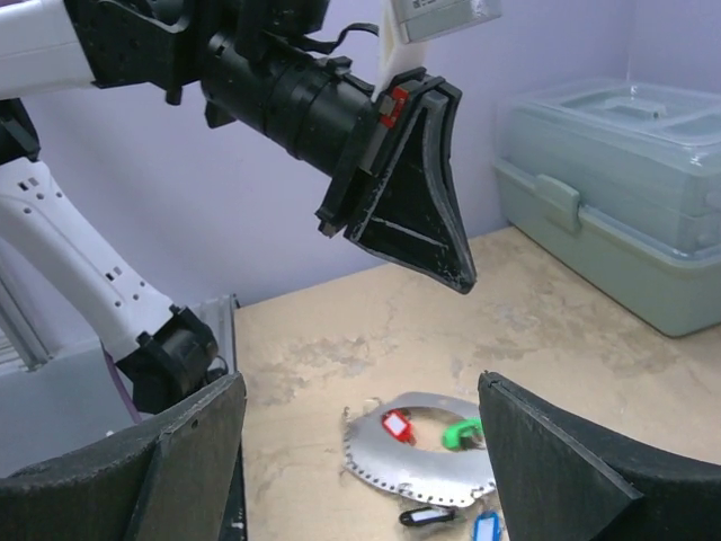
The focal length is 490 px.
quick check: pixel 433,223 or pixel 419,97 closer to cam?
pixel 419,97
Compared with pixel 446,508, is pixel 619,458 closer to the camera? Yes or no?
yes
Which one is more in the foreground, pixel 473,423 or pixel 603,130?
pixel 473,423
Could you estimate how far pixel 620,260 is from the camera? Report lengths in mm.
571 millimetres
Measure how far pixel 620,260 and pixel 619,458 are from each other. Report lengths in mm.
565 millimetres
